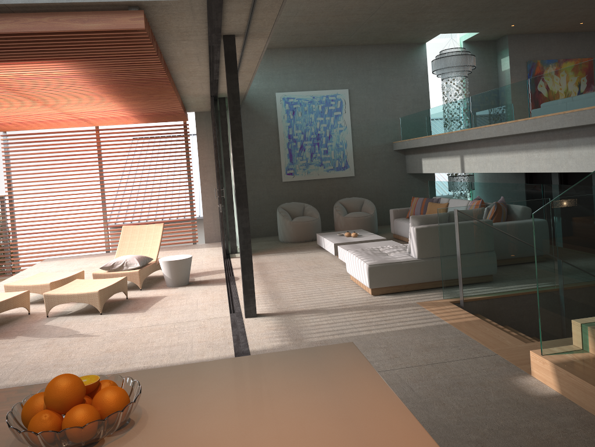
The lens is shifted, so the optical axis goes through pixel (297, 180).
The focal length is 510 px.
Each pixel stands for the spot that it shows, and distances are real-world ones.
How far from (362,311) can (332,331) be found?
68 centimetres

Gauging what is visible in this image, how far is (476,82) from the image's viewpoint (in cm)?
1263

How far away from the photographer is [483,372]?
3607mm

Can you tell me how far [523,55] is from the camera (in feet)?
40.3

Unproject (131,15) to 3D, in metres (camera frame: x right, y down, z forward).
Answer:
(-1.35, -1.34, 4.18)

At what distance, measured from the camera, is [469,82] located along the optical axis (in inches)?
496

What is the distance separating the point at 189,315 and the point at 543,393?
3713 millimetres

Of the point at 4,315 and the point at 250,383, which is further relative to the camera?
the point at 4,315

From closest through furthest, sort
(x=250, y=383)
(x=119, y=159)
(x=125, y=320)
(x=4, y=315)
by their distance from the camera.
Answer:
(x=250, y=383) → (x=125, y=320) → (x=4, y=315) → (x=119, y=159)

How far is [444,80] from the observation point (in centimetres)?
1239

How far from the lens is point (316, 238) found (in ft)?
32.2

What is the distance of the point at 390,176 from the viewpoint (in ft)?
40.4

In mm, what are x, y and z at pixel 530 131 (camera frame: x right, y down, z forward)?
(3174, -667, 6987)

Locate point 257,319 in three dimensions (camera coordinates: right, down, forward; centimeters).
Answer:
(-41, 143, 529)

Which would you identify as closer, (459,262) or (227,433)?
(227,433)

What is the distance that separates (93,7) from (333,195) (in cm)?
848

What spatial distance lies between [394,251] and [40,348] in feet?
13.2

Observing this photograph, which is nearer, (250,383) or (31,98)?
(250,383)

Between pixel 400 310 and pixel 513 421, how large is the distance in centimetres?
233

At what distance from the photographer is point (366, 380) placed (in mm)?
1484

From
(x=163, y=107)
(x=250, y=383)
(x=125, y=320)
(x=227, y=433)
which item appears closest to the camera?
(x=227, y=433)

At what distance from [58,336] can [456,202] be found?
6.54 m

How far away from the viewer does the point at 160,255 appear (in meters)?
10.3
